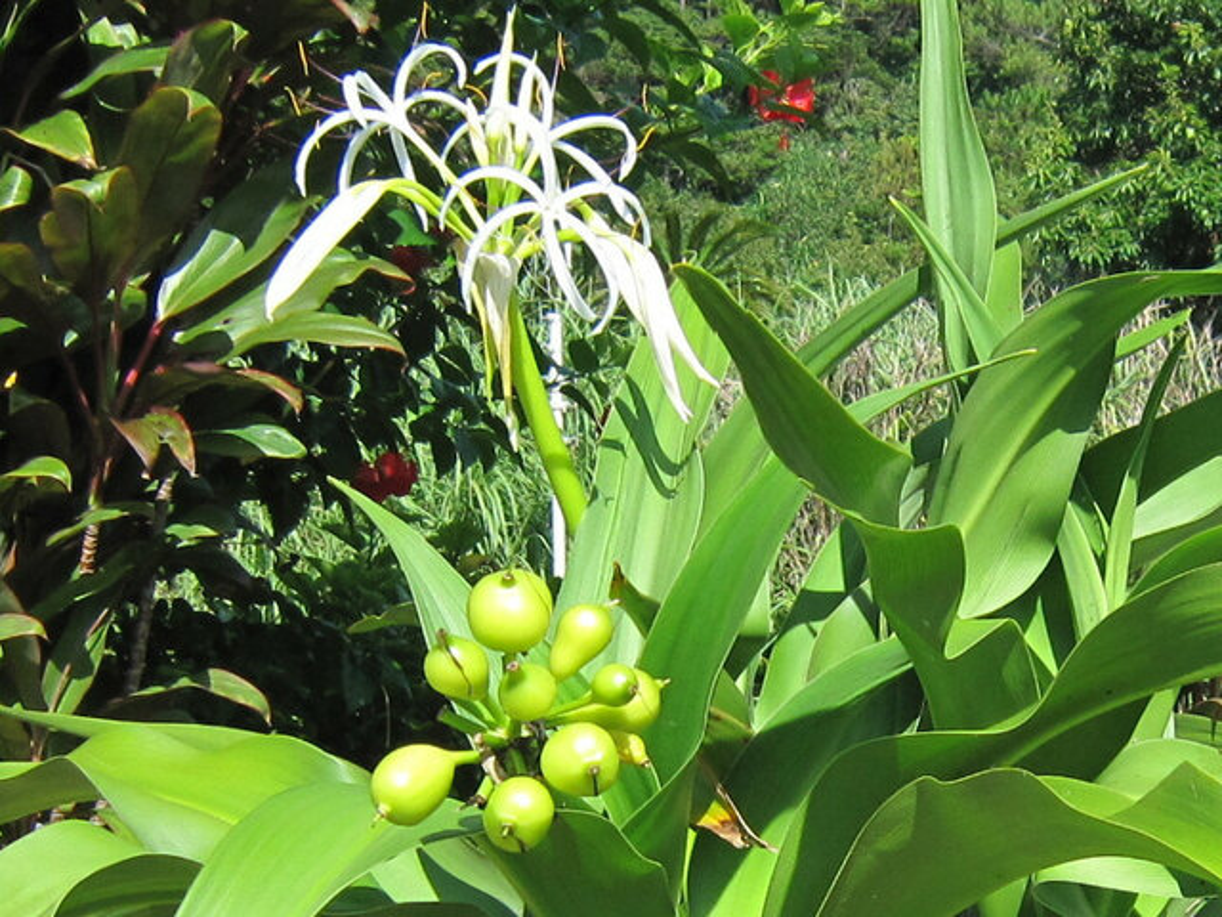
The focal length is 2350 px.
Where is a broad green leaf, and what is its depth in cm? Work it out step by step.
Pixel: (844, 339)
Edge pixels: (707, 465), (1146, 167)
Size in the image = √((1146 - 707)² + (465 - 167)²) = 531 px
Real size ≈ 35.7 cm
Depth = focal length × real size / size in the image = 2350 × 35.7 / 531 = 158.0 cm
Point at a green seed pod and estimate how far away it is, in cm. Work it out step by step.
Pixel: (625, 711)
Edge pixels: (558, 721), (661, 696)
Size in the image = √((661 - 558)² + (721 - 696)²) = 106 px
Real size ≈ 5.7 cm
Depth = focal length × real size / size in the image = 2350 × 5.7 / 106 = 126.4 cm
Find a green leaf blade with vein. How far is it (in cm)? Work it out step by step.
Pixel: (804, 413)
Edge pixels: (680, 266), (894, 520)
Size in the image = √((894 - 680)² + (520 - 266)²) = 332 px
Real size ≈ 19.2 cm
Depth = focal length × real size / size in the image = 2350 × 19.2 / 332 = 135.9 cm
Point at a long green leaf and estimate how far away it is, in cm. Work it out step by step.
Pixel: (646, 476)
Edge pixels: (611, 648), (684, 289)
Size in the image = √((684 - 611)² + (648 - 289)²) = 366 px
Real size ≈ 23.8 cm
Depth = focal length × real size / size in the image = 2350 × 23.8 / 366 = 152.8 cm
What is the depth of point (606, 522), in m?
1.50
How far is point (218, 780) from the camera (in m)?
1.40
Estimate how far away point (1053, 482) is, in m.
1.51
